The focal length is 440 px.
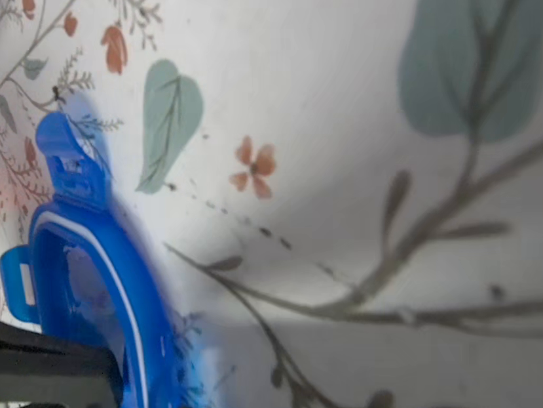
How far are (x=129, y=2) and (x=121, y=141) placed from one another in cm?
3.3

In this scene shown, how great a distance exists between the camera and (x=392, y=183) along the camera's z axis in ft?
0.23

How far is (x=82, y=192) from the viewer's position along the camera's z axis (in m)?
0.12

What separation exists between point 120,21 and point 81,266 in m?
0.07

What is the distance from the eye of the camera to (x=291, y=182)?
79 mm

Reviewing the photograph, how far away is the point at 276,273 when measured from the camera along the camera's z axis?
0.283 ft

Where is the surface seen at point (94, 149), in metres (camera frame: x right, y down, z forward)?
(-0.052, -0.015, 0.120)

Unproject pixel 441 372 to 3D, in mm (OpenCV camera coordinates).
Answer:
(21, 21, 71)

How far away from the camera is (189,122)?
92 mm

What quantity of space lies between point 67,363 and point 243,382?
0.05 metres

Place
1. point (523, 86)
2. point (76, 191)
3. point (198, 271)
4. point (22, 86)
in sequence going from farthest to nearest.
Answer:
point (22, 86)
point (76, 191)
point (198, 271)
point (523, 86)

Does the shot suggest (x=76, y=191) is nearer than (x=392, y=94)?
No

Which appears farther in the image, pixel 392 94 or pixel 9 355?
pixel 9 355

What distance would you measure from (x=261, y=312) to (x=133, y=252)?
41mm

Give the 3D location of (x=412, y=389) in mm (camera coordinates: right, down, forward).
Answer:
(19, 25, 75)

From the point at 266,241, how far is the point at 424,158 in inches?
1.24

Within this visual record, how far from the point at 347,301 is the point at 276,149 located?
26 mm

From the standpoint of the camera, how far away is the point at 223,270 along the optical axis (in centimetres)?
9.6

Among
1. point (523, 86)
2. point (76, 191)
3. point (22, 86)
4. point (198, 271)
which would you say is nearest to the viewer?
point (523, 86)

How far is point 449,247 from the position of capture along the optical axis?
0.217 feet

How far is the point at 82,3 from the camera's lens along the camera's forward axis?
109mm

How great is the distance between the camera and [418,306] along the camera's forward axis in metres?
0.07

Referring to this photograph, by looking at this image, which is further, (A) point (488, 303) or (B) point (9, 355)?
(B) point (9, 355)
